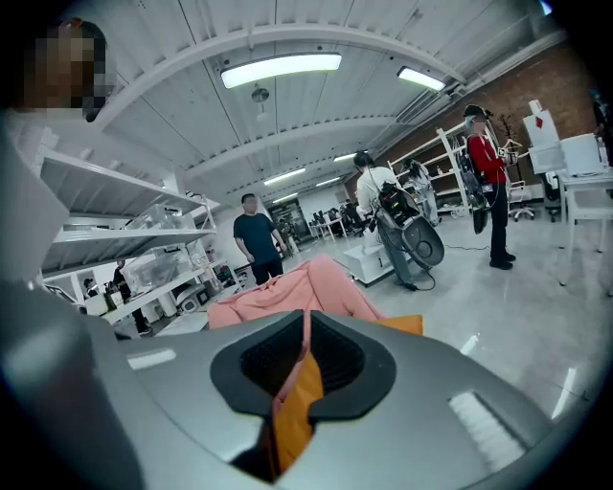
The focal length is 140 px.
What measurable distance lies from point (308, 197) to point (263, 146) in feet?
10.362

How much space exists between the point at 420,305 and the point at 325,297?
3.797 feet

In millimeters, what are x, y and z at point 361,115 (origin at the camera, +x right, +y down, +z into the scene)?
(1322, -2961, 2640)

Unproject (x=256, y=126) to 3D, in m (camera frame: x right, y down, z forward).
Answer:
(-0.874, -2.059, 2.133)

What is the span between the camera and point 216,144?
2110mm

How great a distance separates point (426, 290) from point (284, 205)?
205.71 inches

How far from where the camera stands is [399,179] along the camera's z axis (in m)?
4.253

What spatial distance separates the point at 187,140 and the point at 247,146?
45.31 inches

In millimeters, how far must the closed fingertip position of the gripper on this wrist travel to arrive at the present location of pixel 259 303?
595

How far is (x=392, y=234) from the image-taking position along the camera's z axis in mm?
1286

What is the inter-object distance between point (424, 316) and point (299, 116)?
3458 millimetres

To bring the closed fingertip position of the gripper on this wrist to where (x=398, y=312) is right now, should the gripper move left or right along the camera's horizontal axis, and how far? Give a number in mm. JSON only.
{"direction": "right", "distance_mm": 896}

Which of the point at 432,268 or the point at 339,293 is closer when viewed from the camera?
the point at 339,293

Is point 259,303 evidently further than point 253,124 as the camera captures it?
No

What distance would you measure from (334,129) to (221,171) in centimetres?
280.5

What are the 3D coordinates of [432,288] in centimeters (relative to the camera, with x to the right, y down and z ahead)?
(134.0, 49.5, 120.3)

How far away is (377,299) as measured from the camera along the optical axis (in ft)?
4.844

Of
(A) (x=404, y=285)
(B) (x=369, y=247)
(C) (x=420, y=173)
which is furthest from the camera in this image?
(C) (x=420, y=173)

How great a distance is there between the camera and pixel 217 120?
63.24 inches

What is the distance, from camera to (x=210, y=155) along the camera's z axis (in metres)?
2.308

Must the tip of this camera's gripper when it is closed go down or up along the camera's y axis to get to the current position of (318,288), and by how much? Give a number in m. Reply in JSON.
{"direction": "down", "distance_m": 0.167}

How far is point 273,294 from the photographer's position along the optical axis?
64.3cm

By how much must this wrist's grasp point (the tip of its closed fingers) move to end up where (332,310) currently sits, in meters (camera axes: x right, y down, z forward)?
(0.127, 0.246, 0.483)

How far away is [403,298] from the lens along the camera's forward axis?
4.265 ft

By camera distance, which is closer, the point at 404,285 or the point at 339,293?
the point at 339,293

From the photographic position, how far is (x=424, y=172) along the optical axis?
2574mm

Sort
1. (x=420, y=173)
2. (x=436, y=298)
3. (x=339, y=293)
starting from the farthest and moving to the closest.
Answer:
(x=420, y=173), (x=436, y=298), (x=339, y=293)
